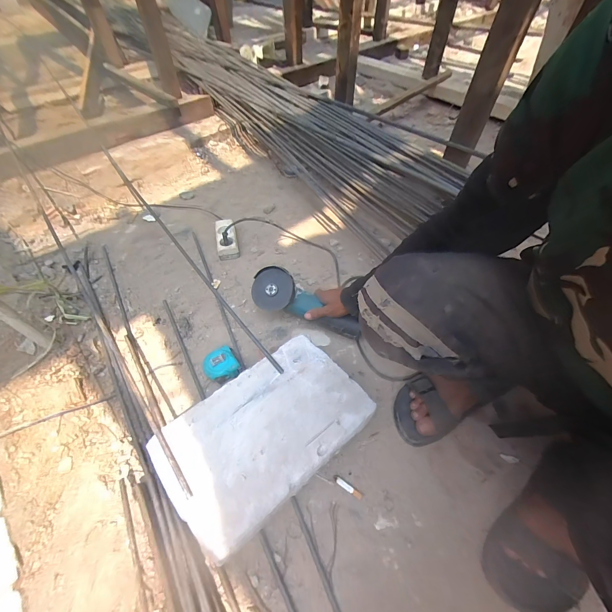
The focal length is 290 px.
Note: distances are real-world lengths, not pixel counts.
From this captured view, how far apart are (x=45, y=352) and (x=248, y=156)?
3.159ft

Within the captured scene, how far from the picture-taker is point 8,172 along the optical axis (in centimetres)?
100.9

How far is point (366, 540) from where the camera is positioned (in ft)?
1.51

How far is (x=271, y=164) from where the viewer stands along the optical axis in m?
1.18

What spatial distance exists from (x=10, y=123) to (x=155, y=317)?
1535 millimetres

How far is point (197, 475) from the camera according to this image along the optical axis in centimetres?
42.3

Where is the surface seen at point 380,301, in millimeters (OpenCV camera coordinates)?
(75, -4, 297)

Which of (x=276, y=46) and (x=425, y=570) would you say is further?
(x=276, y=46)

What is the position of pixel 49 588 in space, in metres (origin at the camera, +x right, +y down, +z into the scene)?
(-0.346, 0.381, 0.397)

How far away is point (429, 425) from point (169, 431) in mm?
450

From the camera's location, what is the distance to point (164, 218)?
1005mm

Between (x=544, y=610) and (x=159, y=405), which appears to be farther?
(x=159, y=405)

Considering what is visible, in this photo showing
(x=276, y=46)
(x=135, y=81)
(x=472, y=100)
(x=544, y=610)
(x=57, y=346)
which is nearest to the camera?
(x=544, y=610)

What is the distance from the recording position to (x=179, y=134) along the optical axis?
1236 mm

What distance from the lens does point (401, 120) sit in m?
1.43

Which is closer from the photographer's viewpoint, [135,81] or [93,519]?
[93,519]

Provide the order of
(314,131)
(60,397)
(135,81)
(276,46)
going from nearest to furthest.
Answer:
1. (60,397)
2. (314,131)
3. (135,81)
4. (276,46)

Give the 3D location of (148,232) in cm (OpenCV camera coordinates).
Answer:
(-50.6, -23.7, 94.6)

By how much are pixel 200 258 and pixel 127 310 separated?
236 millimetres

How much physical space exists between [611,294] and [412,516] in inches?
17.33

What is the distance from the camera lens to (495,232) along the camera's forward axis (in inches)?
13.13

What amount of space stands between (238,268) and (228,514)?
59.5 cm

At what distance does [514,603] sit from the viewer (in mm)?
412
